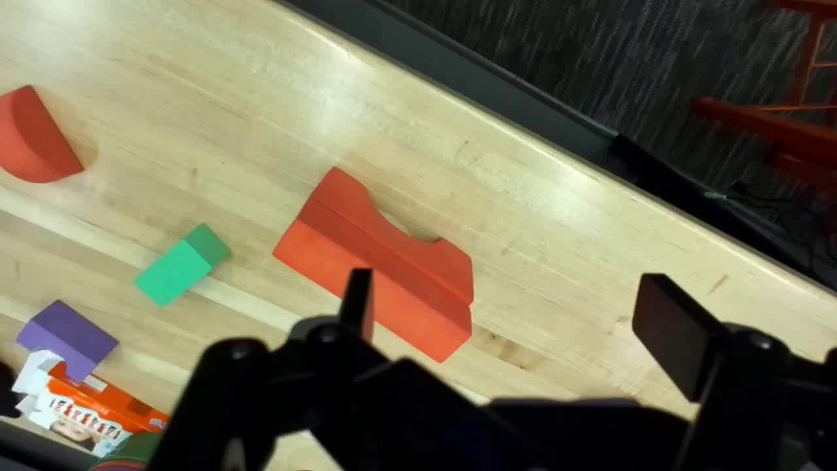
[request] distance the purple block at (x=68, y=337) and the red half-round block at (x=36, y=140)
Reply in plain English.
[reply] The straight-line distance between the purple block at (x=68, y=337) and the red half-round block at (x=36, y=140) is 20.6 cm.
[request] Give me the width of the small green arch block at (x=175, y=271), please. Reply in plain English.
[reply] The width across the small green arch block at (x=175, y=271) works out to 3.7 cm.
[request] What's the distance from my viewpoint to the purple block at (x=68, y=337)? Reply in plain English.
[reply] In camera coordinates, the purple block at (x=68, y=337) has a depth of 48.5 cm.
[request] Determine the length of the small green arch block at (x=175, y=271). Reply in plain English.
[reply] The span of the small green arch block at (x=175, y=271) along its longest direction is 8.3 cm.
